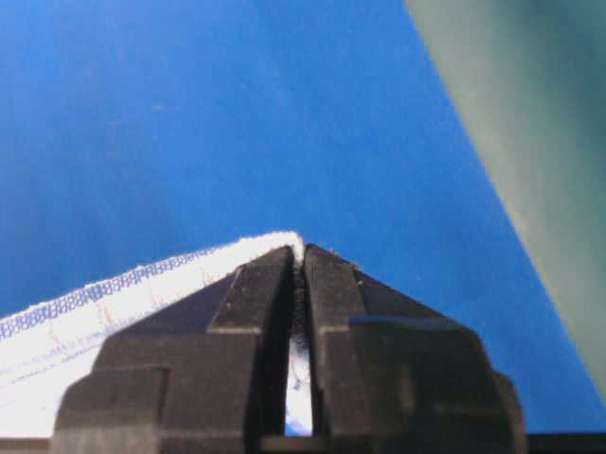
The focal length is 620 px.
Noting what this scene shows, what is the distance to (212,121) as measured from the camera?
344 millimetres

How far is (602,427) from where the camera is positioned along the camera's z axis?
0.30 meters

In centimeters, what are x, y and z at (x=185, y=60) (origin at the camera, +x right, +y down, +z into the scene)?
(-6.6, -10.2, 35.8)

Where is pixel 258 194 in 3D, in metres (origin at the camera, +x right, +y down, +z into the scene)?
(-0.022, -0.022, 0.330)

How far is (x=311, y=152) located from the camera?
34.4cm

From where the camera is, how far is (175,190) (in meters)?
0.33

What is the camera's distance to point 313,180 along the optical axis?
1.108 ft

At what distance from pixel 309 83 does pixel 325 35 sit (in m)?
0.04

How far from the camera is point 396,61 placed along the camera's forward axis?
1.233ft

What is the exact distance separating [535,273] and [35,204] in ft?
0.87

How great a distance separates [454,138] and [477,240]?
65 millimetres

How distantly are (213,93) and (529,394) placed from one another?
0.768 ft

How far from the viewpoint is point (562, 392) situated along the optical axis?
0.31 metres

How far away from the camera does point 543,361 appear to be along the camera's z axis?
31.4 centimetres

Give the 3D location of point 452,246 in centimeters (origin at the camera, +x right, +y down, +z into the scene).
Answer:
(8.3, 0.6, 33.2)

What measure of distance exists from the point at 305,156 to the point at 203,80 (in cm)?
7.5

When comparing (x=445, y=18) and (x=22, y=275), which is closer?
(x=22, y=275)

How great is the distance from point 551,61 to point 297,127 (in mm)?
154

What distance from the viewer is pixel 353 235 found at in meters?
0.33
